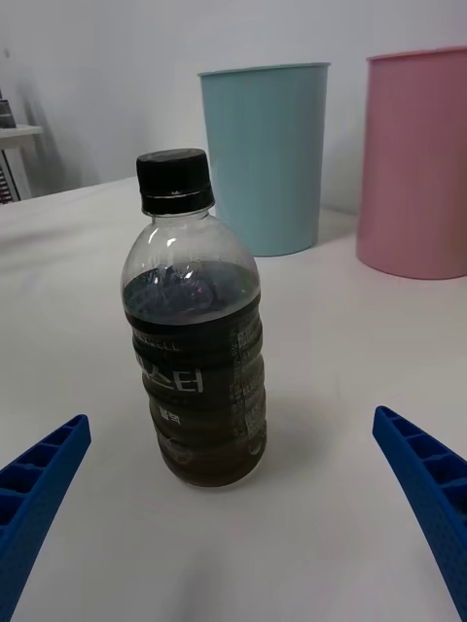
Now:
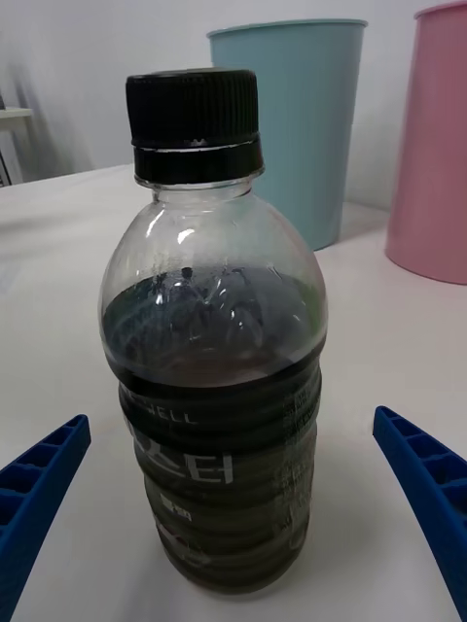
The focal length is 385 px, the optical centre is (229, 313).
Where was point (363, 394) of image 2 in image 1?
[319, 362]
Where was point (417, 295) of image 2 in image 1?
[376, 288]
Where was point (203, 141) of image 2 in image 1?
[177, 192]
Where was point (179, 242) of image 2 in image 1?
[166, 245]
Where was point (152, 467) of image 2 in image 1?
[154, 388]
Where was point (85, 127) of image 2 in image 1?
[91, 143]
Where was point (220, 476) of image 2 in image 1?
[194, 386]
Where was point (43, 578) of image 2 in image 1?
[80, 483]
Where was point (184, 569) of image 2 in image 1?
[177, 469]
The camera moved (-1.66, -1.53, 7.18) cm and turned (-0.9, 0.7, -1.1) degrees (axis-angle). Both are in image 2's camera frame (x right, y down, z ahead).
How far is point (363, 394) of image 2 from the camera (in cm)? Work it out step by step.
Same point in image 1: (319, 362)
Lens distortion: small
With the camera's turn undone = (319, 362) rotated by (0.9, -0.7, 1.1) degrees = (313, 357)
Disparity in x = 313 − 363 = -50 px
Pixels from centre = 313 − 229 = 84 px
Depth = (focal length × move right − pixels from centre × move ahead) ÷ disparity = (385 × (-1.66) − 84 × 7.18) ÷ (-50) = (-639.1 − 603.12) ÷ (-50) = -1242.22 ÷ (-50) = 24.8 cm
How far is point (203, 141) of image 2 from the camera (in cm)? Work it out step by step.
Same point in image 1: (177, 192)
Lens distortion: small
With the camera's turn undone = (177, 192) rotated by (0.9, -0.7, 1.1) degrees = (174, 184)
Disparity in y = 184 − 141 = 43 px
Pixels from centre = 184 − 313 = -129 px
Depth = (focal length × move down − pixels from centre × move ahead) ÷ disparity = (385 × (-1.53) − (-129) × 7.18) ÷ 43 = (-589.05 − (-926.22)) ÷ 43 = 337.17 ÷ 43 = 7.8 cm
